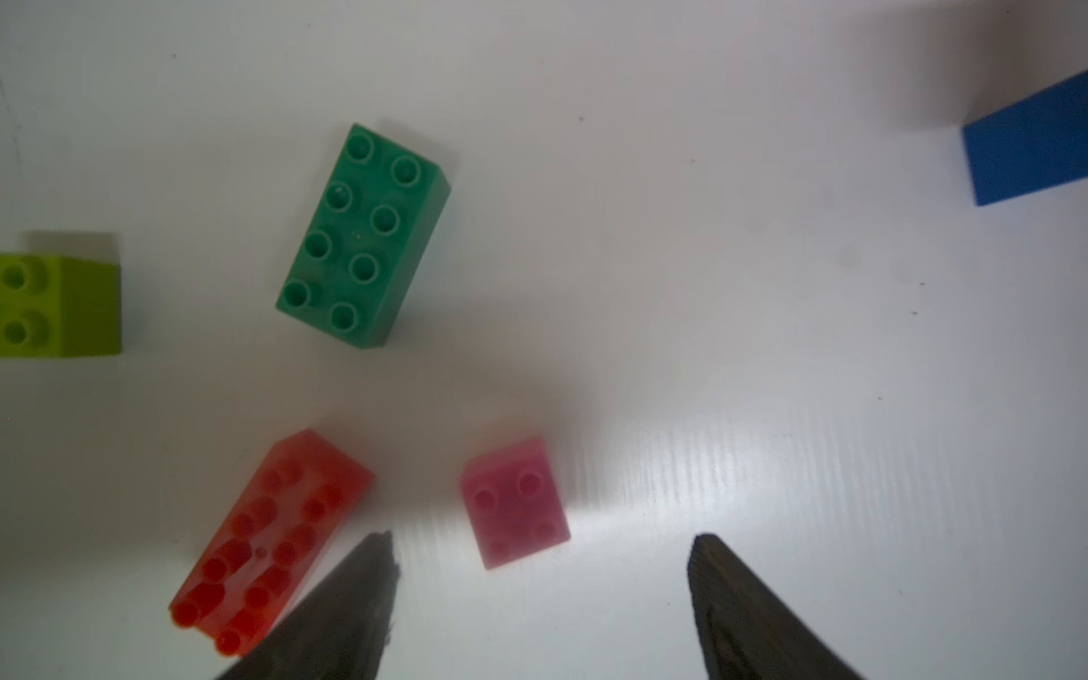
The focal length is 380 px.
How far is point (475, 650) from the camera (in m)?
0.15
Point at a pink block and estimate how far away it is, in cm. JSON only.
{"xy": [508, 485], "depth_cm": 13.1}
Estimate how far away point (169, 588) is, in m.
0.14
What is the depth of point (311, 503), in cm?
12.6
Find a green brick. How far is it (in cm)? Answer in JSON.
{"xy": [387, 190], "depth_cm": 12.5}
